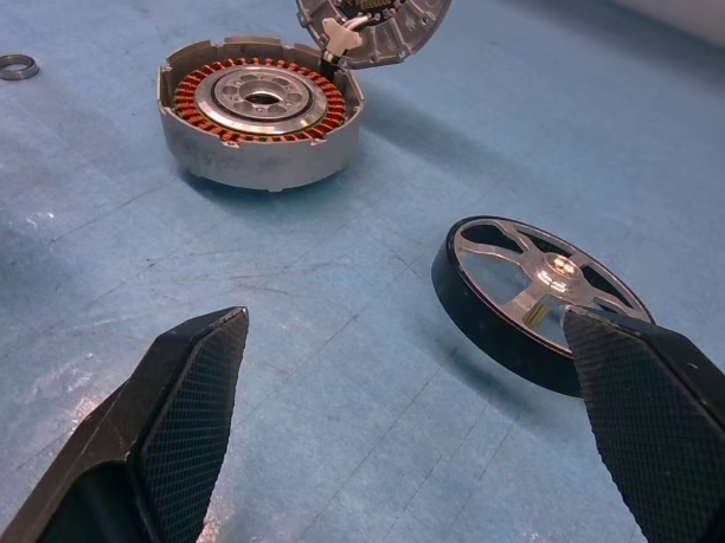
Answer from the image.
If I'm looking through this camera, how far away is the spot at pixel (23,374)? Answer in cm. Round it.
Roughly 15 cm.
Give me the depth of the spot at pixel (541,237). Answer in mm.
Roughly 211 mm.
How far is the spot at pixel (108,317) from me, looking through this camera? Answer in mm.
Roughly 168 mm.
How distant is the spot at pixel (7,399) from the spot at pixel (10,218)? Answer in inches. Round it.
Roughly 3 in.
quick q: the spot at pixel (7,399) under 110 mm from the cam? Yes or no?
No.
